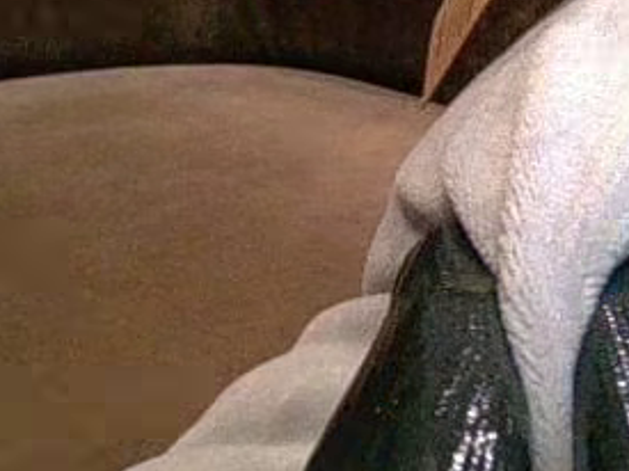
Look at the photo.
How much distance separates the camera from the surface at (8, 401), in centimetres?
34.7 centimetres

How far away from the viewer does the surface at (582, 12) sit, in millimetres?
110 millimetres

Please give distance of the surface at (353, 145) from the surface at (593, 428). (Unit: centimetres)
46.1 centimetres

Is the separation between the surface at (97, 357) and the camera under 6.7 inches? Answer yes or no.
no

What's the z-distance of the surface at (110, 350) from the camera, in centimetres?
36.7 centimetres

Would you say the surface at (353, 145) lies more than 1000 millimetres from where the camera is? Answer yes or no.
no

